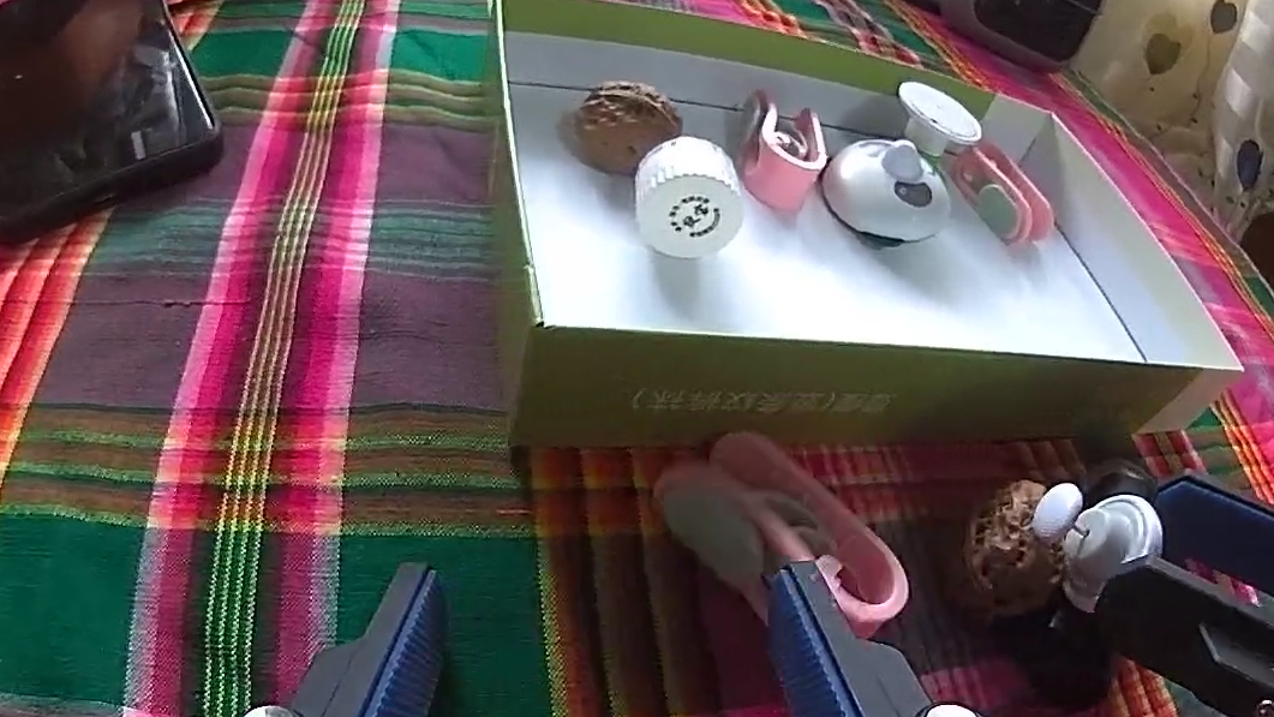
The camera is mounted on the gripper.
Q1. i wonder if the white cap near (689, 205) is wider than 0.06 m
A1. no

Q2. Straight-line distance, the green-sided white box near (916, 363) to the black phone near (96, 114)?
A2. 0.231 m

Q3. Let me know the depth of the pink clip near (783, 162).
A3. 0.207 m

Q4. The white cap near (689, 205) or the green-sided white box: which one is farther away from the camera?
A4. the white cap

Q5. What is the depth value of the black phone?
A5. 0.171 m

